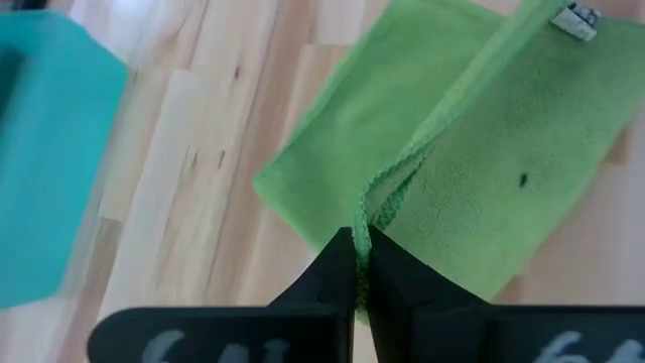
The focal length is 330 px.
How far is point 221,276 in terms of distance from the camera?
24.5 cm

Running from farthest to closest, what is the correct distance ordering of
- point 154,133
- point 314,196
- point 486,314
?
point 154,133 → point 314,196 → point 486,314

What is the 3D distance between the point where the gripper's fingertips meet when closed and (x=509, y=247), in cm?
12.5

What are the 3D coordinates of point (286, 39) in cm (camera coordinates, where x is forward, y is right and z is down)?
(26.9, -3.2, -12.0)

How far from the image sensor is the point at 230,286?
0.789ft

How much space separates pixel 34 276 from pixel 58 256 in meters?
0.022

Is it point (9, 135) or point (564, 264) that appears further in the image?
point (9, 135)

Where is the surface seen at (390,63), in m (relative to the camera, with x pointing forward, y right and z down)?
(0.234, 0.047, -0.088)

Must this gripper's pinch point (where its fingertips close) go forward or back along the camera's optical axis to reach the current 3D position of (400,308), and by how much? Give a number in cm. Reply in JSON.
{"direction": "back", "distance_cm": 4.6}

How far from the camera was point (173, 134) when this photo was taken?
0.939 ft

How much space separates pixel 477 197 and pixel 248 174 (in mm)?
163

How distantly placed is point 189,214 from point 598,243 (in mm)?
275

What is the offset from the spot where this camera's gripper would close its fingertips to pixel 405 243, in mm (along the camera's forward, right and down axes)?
(88, 38, 16)

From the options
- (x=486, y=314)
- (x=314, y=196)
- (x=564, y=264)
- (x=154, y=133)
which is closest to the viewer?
(x=486, y=314)

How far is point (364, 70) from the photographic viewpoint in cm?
23.8

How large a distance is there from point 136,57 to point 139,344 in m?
0.359

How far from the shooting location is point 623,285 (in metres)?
0.172

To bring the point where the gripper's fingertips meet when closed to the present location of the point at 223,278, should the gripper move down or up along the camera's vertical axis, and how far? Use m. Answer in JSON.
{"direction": "down", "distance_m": 0.051}

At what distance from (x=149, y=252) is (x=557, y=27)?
33.3 cm

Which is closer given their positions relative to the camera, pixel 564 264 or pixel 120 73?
pixel 564 264

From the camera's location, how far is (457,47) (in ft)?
0.726

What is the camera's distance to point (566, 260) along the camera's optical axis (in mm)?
182

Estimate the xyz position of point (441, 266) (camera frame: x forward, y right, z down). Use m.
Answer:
(0.192, 0.069, 0.048)

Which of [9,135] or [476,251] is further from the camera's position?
[9,135]

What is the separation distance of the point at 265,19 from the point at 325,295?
27.8 cm

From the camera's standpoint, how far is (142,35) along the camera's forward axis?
0.323 meters

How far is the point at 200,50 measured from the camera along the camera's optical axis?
296mm
